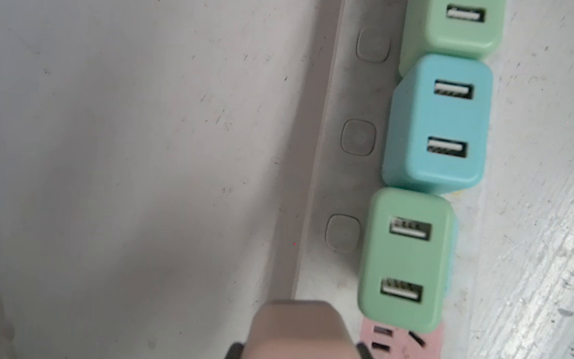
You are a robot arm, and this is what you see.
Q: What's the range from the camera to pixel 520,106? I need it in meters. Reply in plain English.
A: The range from the camera to pixel 520,106 is 0.175 metres.
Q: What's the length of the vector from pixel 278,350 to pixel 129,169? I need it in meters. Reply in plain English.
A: Going straight from pixel 278,350 to pixel 129,169 covers 0.169 metres.
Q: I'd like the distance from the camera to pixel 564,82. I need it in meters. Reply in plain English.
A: In camera coordinates, pixel 564,82 has a depth of 0.172 metres.
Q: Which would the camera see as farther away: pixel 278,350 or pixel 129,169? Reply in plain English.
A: Of pixel 278,350 and pixel 129,169, the one with the larger depth is pixel 129,169.
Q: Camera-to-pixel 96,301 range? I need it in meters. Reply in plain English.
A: Pixel 96,301 is at a depth of 0.207 metres.
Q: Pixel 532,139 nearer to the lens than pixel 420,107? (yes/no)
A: No
